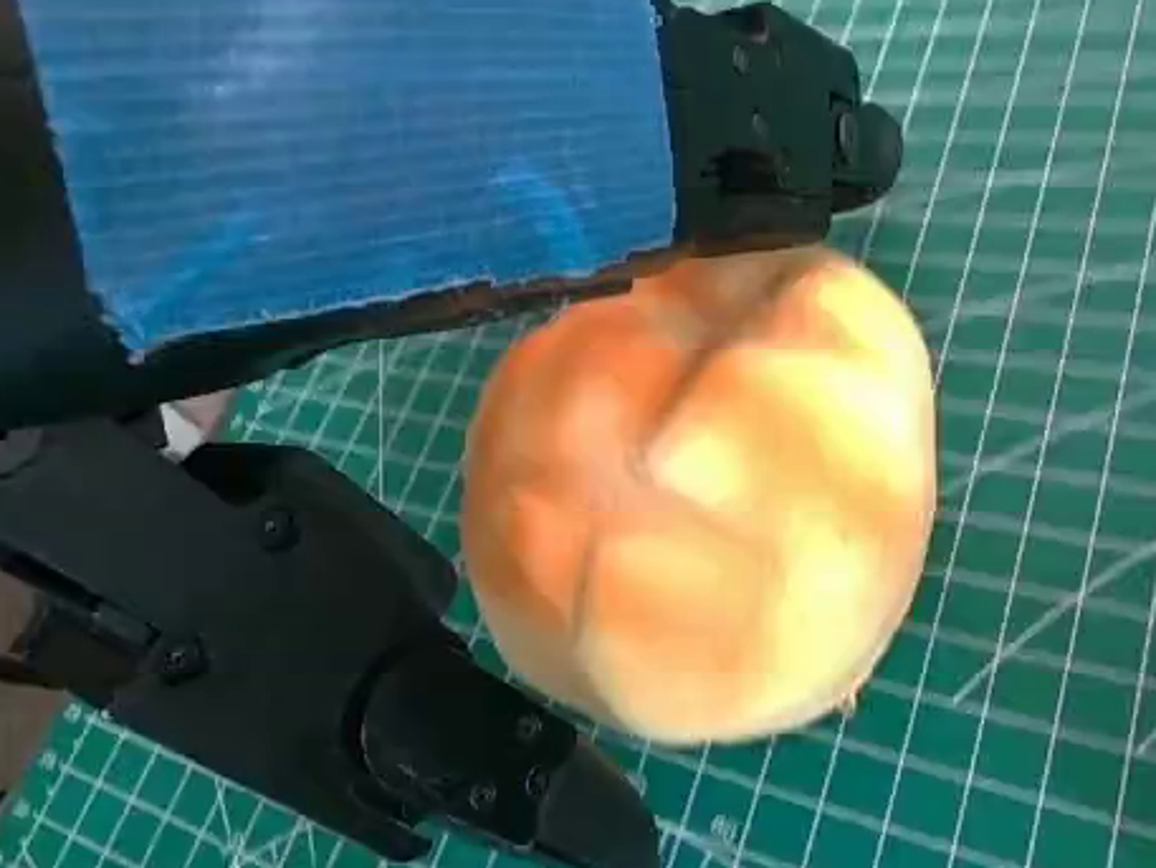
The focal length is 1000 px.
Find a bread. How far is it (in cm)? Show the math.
Location: (701, 454)
Edge pixels: (461, 523), (934, 479)
Apparent size = √((934 - 461)² + (523 - 479)²) = 475 px
Physical size ≈ 6.5 cm
Depth = focal length · physical size / apparent size = 1000 · 6.5 / 475 = 13.7 cm
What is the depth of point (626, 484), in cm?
12.7
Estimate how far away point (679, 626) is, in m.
0.123
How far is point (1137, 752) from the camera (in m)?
0.135
